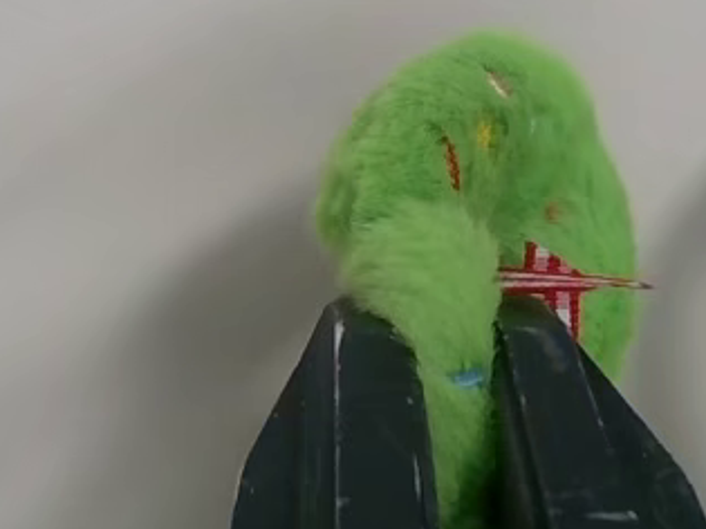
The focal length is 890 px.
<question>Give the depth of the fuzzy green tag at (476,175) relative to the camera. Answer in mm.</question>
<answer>101 mm</answer>
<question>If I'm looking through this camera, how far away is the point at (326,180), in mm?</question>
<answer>103 mm</answer>
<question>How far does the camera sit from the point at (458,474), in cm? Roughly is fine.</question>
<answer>7 cm</answer>
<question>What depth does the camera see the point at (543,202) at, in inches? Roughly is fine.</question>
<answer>4 in</answer>
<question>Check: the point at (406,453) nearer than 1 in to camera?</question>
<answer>no</answer>
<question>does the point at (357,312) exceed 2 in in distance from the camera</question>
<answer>yes</answer>
